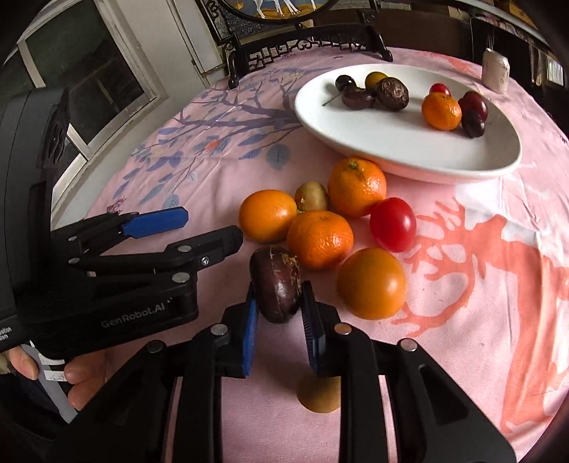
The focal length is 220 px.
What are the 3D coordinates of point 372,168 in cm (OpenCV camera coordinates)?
(5.7, -4.1, 12.6)

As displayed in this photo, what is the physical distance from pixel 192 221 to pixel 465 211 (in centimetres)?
23.4

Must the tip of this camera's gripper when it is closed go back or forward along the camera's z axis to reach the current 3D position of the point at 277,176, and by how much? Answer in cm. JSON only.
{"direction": "forward", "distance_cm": 6.5}

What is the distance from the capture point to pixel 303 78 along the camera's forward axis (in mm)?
326

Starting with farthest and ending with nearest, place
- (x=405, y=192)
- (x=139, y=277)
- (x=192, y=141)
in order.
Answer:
1. (x=192, y=141)
2. (x=405, y=192)
3. (x=139, y=277)

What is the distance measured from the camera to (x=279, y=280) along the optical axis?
0.325ft

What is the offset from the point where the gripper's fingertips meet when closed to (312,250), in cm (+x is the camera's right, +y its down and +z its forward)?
(1.6, -2.7, -1.2)

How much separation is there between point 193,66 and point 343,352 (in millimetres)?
1615

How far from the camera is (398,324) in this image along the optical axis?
4.02 inches

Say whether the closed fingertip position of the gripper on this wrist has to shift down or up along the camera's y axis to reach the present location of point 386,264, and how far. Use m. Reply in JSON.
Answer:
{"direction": "up", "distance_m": 0.022}

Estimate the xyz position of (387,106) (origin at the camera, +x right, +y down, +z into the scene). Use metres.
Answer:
(0.116, -0.139, 0.192)

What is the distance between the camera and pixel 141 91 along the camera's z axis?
924 mm

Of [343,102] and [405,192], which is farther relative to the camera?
[343,102]

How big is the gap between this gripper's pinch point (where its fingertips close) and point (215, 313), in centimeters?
5.0

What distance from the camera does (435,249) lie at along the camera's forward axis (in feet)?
0.385

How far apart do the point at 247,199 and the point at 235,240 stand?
3.0cm

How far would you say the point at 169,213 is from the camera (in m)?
0.166

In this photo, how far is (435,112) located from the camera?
0.149 m

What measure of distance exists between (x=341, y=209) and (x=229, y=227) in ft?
0.236

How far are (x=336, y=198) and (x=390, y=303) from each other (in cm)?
7.4

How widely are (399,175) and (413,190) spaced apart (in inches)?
0.90

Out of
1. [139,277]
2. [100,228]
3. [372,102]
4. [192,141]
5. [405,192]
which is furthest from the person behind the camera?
[192,141]

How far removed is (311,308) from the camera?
8.9 cm

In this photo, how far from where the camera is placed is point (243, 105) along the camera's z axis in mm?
330

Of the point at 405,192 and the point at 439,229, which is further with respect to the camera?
the point at 405,192

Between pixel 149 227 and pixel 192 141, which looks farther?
pixel 192 141

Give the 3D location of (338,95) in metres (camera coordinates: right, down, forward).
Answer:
(0.072, -0.175, 0.234)
